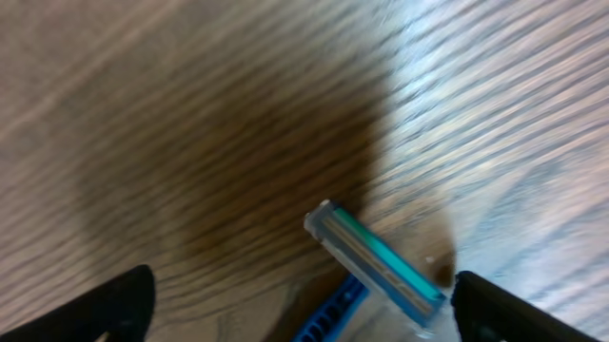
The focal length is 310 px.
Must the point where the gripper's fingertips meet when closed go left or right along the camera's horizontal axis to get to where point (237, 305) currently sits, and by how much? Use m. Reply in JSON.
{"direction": "left", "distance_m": 0.025}

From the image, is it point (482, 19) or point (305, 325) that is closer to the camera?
point (482, 19)

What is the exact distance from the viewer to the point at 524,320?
65 mm

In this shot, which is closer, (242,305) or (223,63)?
(223,63)

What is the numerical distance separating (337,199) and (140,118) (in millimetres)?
69

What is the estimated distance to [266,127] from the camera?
9.6 cm

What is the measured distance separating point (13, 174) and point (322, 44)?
4.60 inches

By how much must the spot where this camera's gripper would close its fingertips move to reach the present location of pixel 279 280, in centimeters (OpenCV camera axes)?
(-0.9, 0.5, 1.5)

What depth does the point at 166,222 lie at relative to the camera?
0.355 ft

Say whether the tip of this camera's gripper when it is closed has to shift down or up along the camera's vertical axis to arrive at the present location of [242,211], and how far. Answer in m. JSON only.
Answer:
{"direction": "up", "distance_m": 0.020}

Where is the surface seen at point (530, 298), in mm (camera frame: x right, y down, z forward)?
(75, 43, 103)

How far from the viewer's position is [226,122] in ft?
0.317

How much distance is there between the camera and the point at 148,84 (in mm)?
96

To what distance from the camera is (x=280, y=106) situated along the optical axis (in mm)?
94

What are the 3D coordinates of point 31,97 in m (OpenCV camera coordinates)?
(-0.090, -0.025, 0.101)

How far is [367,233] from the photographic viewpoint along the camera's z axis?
98 millimetres

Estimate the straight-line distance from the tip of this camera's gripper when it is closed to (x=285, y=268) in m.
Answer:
0.014

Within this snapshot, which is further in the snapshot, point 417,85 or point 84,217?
point 84,217

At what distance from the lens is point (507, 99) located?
0.286 feet

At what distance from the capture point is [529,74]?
0.085 m

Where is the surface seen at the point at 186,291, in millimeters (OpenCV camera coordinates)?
(-44, 45, 115)

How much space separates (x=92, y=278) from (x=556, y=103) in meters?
0.167

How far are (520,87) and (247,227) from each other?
0.093 metres

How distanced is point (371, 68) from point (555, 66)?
0.164 ft

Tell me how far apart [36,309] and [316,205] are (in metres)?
0.124
